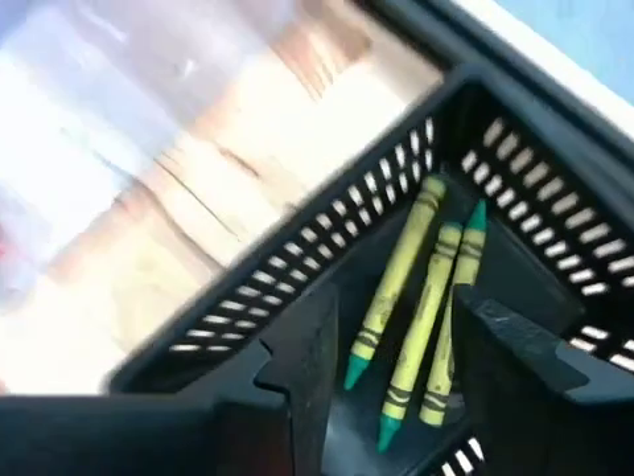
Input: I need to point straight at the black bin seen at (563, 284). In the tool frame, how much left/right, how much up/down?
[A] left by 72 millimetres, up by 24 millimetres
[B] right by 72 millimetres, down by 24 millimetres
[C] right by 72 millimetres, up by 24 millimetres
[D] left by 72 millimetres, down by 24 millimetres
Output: [B]
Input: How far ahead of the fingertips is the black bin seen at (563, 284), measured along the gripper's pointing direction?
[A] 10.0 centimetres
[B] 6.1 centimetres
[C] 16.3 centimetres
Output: [B]
